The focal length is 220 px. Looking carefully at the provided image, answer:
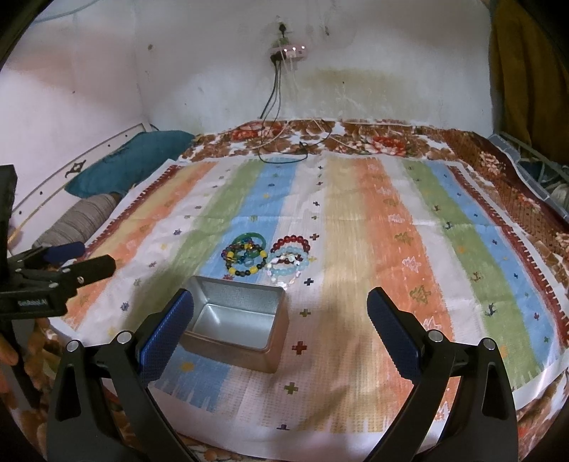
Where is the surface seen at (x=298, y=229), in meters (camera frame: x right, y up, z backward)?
(0.030, 0.006, -0.459)

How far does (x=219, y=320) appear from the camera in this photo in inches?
11.97

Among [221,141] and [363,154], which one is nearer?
[363,154]

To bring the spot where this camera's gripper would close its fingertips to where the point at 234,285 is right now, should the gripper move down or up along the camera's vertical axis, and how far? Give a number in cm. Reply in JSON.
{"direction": "down", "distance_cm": 3.6}

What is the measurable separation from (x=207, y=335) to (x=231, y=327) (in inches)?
1.51

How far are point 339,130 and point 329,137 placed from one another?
66 millimetres

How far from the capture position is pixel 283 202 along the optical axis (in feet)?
1.79

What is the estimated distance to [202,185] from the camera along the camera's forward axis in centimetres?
69.5

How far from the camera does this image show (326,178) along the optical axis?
632 mm

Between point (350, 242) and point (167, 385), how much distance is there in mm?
394

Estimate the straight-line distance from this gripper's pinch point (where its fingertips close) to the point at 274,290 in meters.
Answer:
0.15

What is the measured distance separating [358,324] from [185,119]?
4.372 ft

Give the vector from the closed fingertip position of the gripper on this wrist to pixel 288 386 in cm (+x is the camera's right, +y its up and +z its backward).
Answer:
(0.4, -14.6, -8.4)

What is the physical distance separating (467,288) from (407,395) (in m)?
0.22

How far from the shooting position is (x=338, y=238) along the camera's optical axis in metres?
0.42

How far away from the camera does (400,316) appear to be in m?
0.08

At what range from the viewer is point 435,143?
2.461 ft

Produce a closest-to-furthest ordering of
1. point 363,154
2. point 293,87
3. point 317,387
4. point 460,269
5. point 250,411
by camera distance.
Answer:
1. point 250,411
2. point 317,387
3. point 460,269
4. point 363,154
5. point 293,87

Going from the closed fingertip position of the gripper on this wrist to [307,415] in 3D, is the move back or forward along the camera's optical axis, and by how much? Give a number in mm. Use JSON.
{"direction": "forward", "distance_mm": 50}

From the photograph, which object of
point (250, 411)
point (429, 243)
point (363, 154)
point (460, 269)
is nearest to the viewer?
point (250, 411)

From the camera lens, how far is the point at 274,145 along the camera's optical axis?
90.3 cm

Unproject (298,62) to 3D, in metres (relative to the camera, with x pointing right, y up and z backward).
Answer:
(0.068, 0.813, -0.814)

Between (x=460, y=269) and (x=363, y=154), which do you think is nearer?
(x=460, y=269)

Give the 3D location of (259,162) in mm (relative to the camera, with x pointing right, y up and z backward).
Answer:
(-92, 260, -786)

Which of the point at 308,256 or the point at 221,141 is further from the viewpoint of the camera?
the point at 221,141

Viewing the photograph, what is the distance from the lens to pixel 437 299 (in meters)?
0.28

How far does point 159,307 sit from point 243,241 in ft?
0.70
